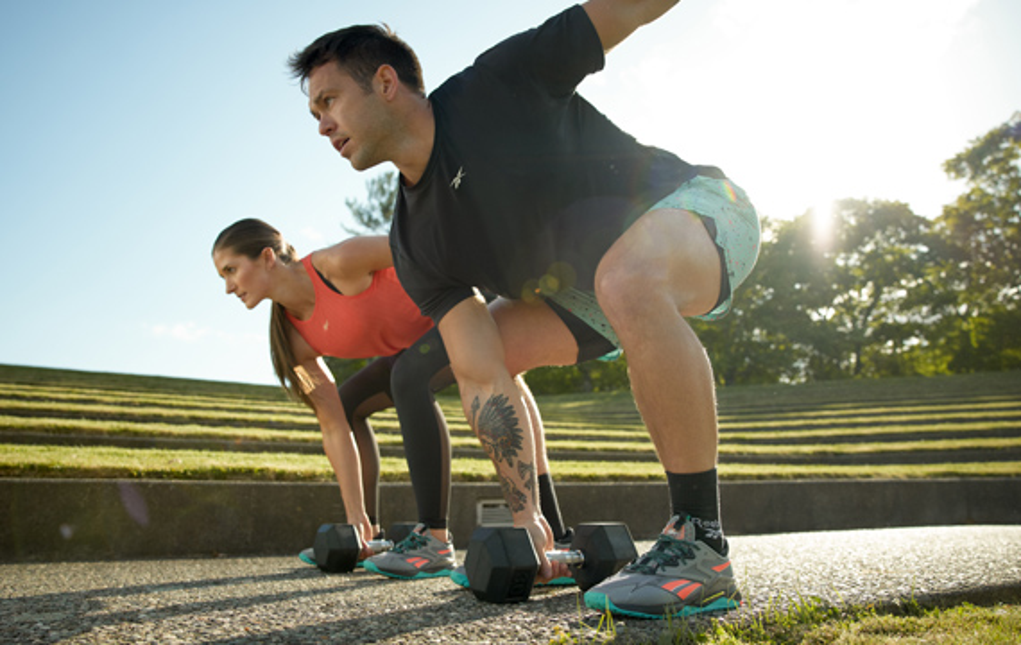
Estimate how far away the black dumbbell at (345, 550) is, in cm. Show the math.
Endpoints: (300, 557), (415, 525)
Actual span ≈ 45.1 cm
Apparent span = √((415 - 300)² + (557 - 525)²) = 119 px
Focal length ≈ 760 px
Distance from the camera = focal length × actual span / apparent span = 760 × 45.1 / 119 = 288.0 cm
